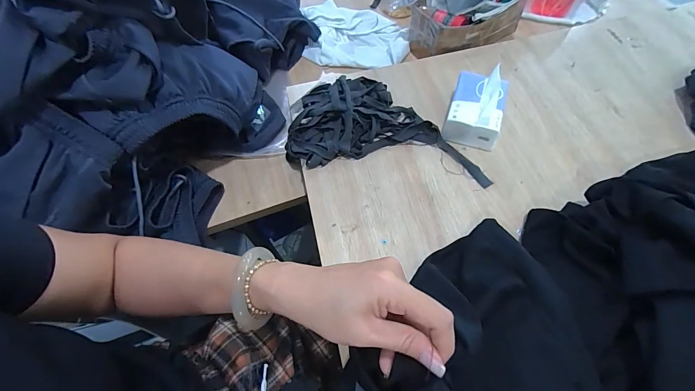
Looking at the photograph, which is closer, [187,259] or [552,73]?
[187,259]

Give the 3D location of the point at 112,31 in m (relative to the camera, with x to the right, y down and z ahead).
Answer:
(-0.313, -0.219, 0.437)

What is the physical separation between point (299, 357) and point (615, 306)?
16.15 inches

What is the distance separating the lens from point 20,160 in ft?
1.31

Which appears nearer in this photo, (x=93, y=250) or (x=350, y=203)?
(x=93, y=250)

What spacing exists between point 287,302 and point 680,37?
94.3 centimetres

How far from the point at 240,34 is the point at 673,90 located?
81.5cm

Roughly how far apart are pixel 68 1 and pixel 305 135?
342 mm

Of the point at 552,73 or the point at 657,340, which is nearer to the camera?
the point at 657,340

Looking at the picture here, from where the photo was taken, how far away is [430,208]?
20.27 inches

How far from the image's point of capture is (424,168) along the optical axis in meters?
0.55

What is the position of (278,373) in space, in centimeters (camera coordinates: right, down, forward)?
(-8.9, 23.0, 42.5)

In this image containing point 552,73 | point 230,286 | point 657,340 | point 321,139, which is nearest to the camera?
point 230,286

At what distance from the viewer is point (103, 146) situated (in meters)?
0.44

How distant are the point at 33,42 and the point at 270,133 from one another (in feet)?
1.15

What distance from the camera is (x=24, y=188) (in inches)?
15.80

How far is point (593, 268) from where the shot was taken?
1.406 feet

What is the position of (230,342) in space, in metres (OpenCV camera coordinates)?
(-0.146, 0.184, 0.412)

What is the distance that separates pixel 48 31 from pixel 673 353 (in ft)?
2.53

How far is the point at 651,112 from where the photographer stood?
0.58 meters

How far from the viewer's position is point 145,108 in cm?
46.1

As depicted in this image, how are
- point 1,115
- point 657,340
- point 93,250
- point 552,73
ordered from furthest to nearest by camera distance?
point 552,73 → point 1,115 → point 657,340 → point 93,250

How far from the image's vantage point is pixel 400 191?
1.746 feet
